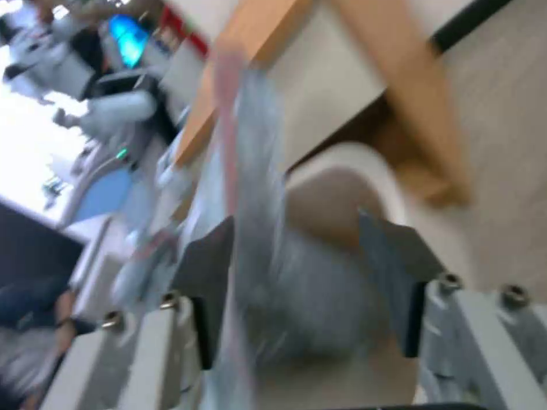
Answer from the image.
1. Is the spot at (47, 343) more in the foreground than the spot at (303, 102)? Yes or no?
no
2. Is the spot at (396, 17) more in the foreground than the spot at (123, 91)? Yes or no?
yes
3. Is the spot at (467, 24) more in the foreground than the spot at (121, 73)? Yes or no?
yes
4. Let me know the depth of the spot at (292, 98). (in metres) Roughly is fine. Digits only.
0.45
